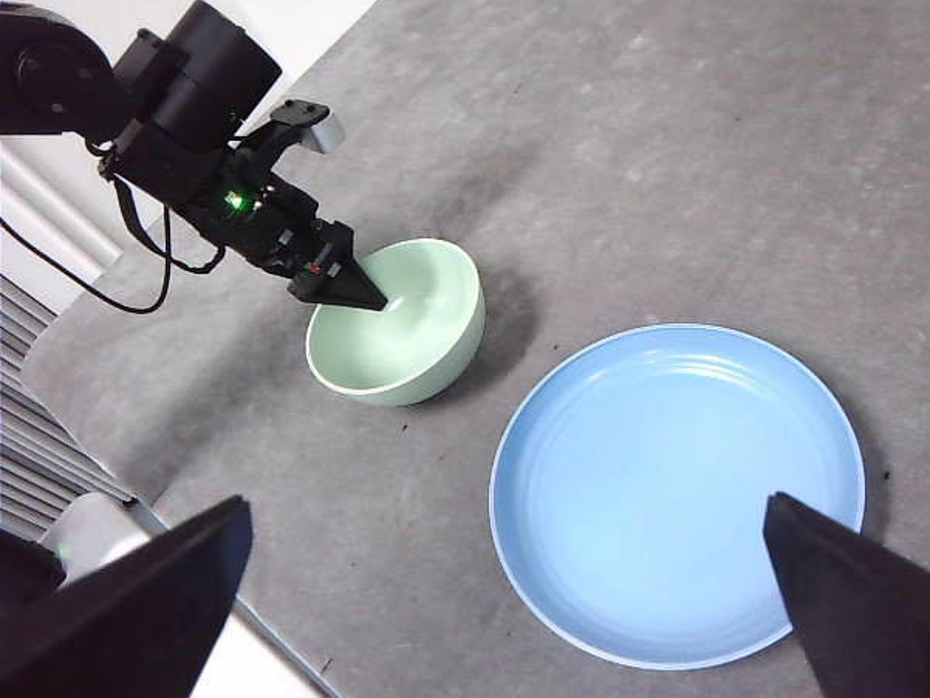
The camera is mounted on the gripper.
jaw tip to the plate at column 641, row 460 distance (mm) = 297
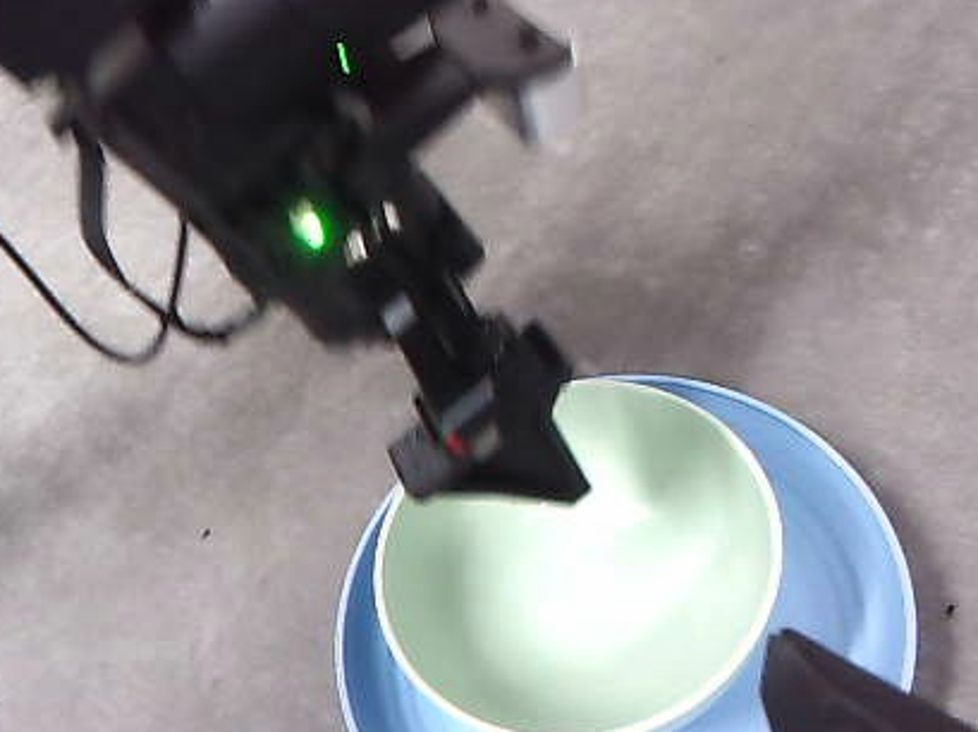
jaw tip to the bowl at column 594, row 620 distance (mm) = 291
